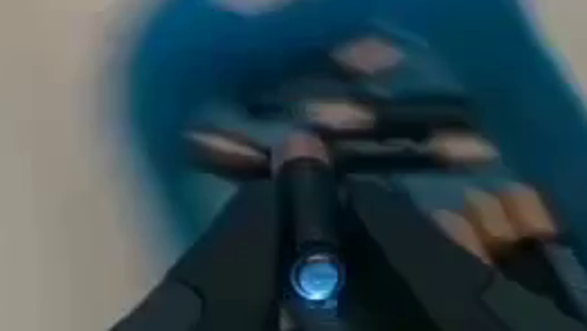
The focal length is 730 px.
From where this photo was taken, how far away is pixel (210, 329), in centimeters? A rough figure will do. Spell it out.
=> Six centimetres.
Is a blue tray visible? Write 1 for yes and 0 for no.
=> 1
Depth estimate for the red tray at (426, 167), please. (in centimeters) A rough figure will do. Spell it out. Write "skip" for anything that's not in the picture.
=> skip
